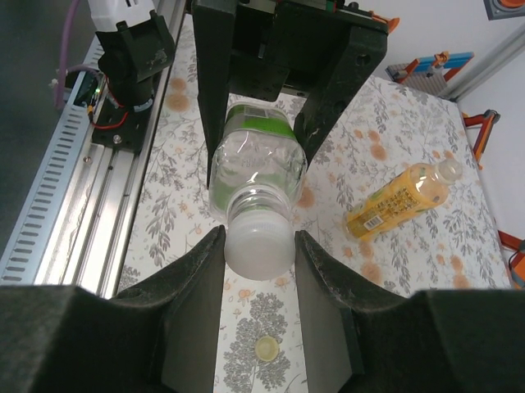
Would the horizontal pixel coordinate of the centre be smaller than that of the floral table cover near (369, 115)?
Yes
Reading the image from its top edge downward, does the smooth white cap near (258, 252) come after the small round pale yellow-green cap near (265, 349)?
No
